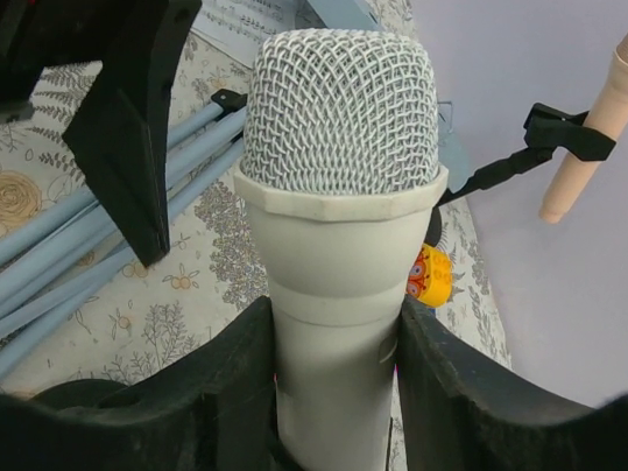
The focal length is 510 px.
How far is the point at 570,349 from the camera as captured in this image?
63.9 cm

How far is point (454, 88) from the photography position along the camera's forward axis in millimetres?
758

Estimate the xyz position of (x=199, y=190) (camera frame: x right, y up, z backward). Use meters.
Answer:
(-0.098, 0.039, -0.442)

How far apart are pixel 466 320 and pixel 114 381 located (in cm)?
45.1

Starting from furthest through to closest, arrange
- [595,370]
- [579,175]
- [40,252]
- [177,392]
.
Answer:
[595,370] > [579,175] > [40,252] > [177,392]

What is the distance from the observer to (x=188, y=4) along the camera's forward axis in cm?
19.9

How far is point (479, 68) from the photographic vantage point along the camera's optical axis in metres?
0.728

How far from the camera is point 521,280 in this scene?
686mm

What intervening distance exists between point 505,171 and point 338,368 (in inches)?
18.17

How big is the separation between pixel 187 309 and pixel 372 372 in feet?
0.982

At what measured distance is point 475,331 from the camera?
65.2 cm

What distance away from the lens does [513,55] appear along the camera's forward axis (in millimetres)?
688

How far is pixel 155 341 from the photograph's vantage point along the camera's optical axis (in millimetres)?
378

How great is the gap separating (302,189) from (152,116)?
0.140 m

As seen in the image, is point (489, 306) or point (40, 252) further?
point (489, 306)

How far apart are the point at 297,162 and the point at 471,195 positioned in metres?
0.684

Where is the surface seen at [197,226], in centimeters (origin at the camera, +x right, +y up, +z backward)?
(-9.8, 0.7, -43.2)

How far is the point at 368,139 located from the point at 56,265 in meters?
0.279

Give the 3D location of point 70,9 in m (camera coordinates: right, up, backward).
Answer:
(-0.083, 0.077, -0.177)

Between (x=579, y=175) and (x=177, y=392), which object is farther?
(x=579, y=175)

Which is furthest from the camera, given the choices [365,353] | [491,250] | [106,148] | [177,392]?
[491,250]

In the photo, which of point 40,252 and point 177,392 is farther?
point 40,252

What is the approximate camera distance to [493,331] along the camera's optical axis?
0.681 metres
